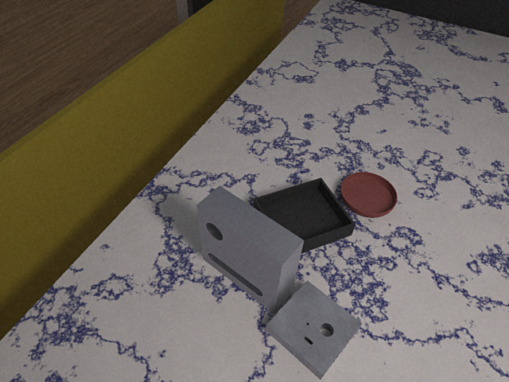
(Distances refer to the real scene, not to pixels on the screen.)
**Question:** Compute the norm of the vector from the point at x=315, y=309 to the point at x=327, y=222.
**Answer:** About 21.7 centimetres.

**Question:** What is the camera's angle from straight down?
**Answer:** About 41°.

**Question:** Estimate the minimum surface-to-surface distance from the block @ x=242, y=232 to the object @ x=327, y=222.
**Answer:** About 4.0 centimetres.

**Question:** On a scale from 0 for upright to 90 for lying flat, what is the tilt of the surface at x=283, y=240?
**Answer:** About 90°.

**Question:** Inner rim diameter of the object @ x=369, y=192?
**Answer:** About 12.4 centimetres.

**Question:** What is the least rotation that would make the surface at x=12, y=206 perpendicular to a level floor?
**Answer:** About 0°.

